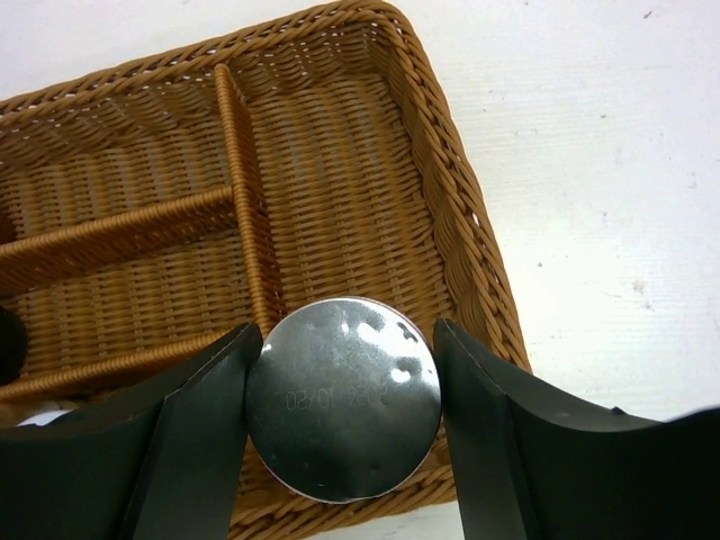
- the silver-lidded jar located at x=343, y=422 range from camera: 117 mm
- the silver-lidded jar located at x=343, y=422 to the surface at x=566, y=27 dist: 342 mm
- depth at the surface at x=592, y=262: 284 mm
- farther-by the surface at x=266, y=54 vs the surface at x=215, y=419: 184 mm
